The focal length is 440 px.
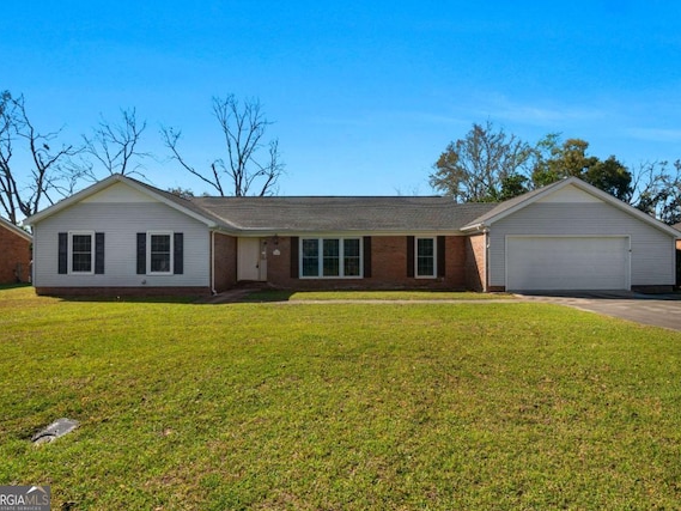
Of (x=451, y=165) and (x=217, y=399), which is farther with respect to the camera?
(x=451, y=165)

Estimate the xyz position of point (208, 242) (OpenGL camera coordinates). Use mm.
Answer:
(-4638, 464, -15771)

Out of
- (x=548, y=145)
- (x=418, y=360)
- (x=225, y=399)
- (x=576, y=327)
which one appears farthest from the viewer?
(x=548, y=145)

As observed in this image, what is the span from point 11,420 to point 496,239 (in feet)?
47.9

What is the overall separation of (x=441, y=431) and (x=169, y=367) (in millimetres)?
3820

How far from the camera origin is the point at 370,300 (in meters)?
13.6

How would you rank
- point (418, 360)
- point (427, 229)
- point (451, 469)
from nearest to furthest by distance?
point (451, 469) → point (418, 360) → point (427, 229)

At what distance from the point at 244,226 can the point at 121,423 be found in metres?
14.5

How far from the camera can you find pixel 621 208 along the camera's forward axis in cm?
1583

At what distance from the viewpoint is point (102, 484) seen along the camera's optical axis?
3475mm

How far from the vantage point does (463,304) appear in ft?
40.5

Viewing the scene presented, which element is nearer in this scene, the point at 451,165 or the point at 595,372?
the point at 595,372

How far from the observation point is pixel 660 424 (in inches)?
168

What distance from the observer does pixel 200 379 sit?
565 centimetres

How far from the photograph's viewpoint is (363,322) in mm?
9254

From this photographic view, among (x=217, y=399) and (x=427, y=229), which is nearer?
(x=217, y=399)

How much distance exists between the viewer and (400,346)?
280 inches

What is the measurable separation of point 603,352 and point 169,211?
1409 cm

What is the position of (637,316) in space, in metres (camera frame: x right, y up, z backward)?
(7.04, -1.45, -10.19)

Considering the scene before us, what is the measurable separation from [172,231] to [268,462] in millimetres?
13498

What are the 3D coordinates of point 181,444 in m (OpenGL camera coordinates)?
(-1.45, -1.73, -4.08)

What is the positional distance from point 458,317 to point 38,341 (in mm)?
8136

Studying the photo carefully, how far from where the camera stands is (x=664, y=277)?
52.5 ft
